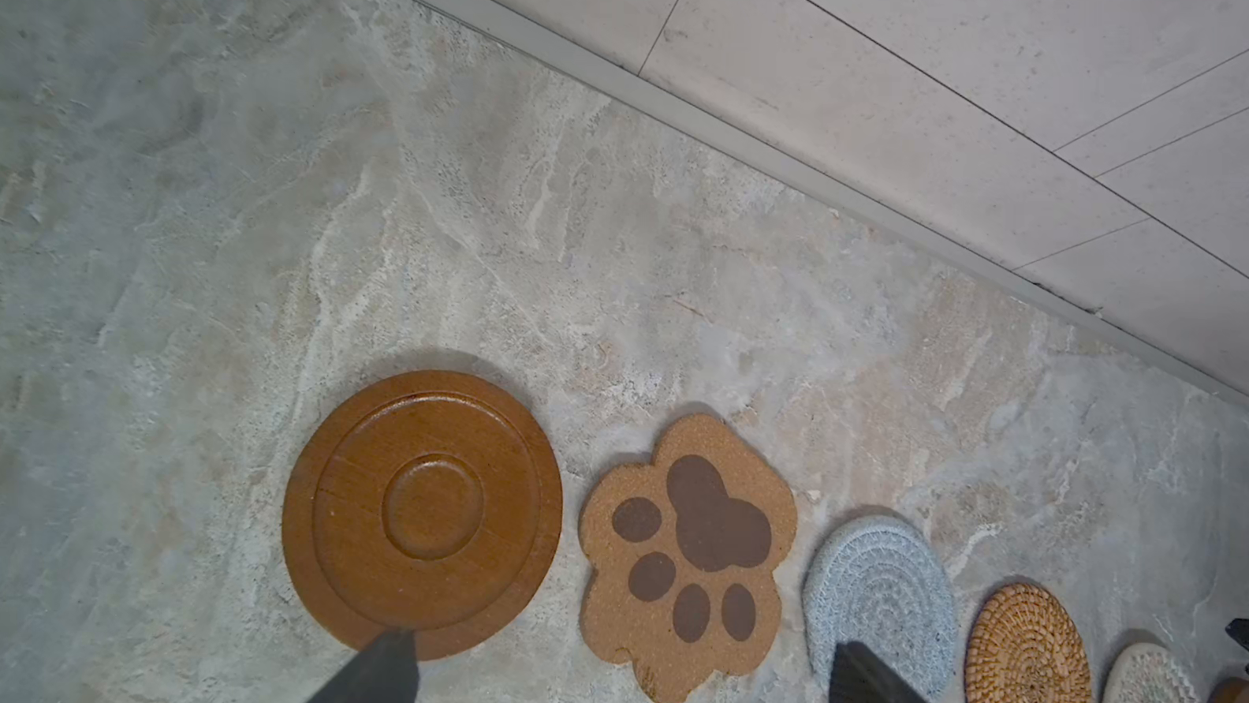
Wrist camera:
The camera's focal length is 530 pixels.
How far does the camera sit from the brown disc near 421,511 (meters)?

about 0.223 m

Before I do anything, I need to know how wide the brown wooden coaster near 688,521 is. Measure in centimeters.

about 11.9 cm

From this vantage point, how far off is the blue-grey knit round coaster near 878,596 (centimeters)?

about 29.8 cm

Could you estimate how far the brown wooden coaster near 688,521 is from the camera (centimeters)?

about 26.5 cm

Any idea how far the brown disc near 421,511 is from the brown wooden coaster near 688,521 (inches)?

about 4.9 in

